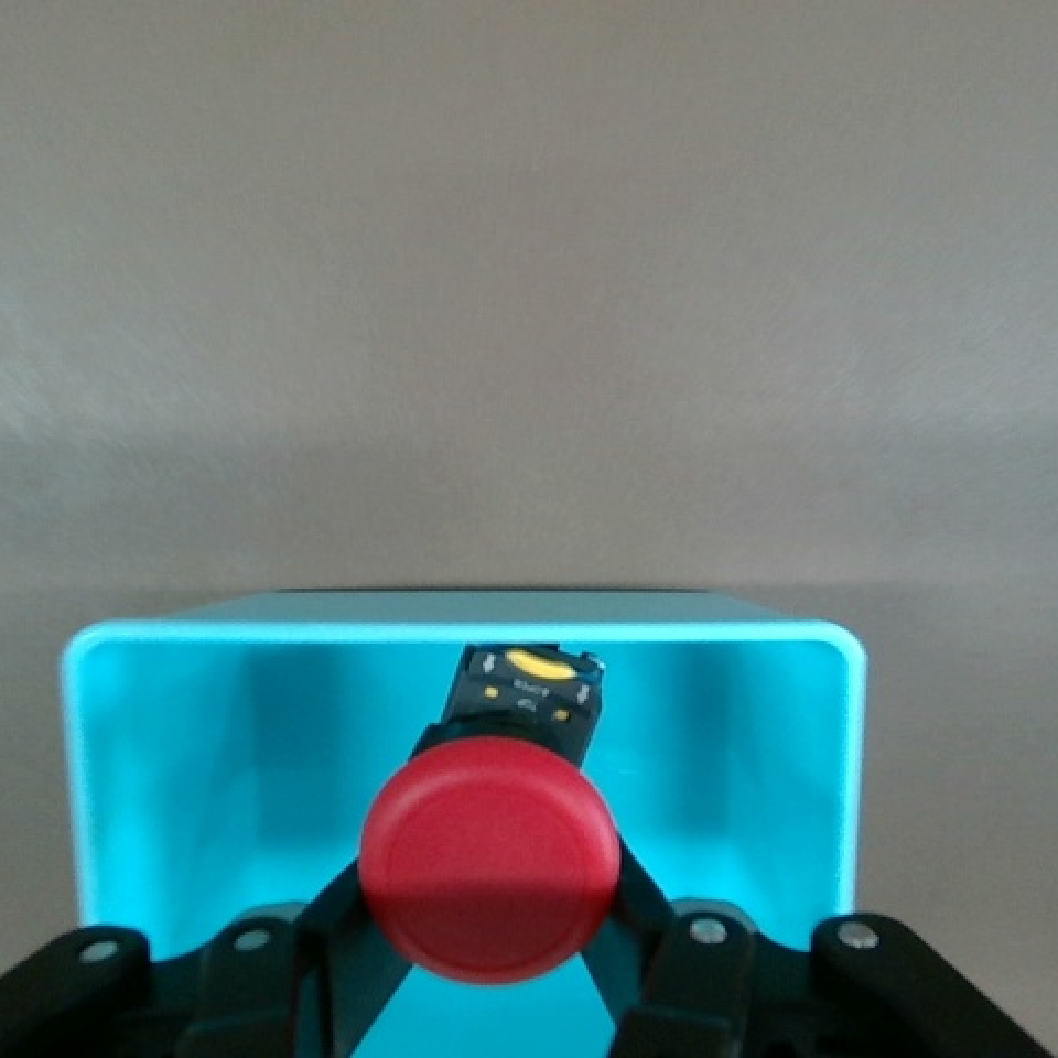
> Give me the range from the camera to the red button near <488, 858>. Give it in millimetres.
Approximately 121 millimetres.
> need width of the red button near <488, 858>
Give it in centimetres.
Approximately 3.7 centimetres.
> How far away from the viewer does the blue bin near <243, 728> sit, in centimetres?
Maybe 22.5 centimetres.
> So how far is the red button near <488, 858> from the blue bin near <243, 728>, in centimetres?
I get 12.7 centimetres.
